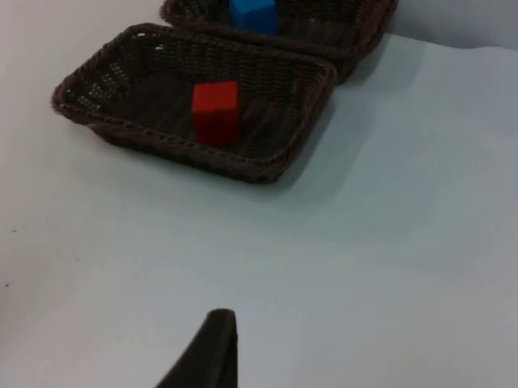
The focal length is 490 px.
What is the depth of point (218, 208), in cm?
51.6
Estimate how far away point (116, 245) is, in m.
0.490
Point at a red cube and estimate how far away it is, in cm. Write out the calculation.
Position in the image: (215, 112)
Edges: (192, 115), (239, 112)
Size in pixels = sqrt((239 - 192)^2 + (115 - 112)^2) = 47 px
Physical size: about 5.0 cm
Depth = focal length * physical size / size in pixels = 490 * 5.0 / 47 = 52.1 cm
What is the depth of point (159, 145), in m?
0.505
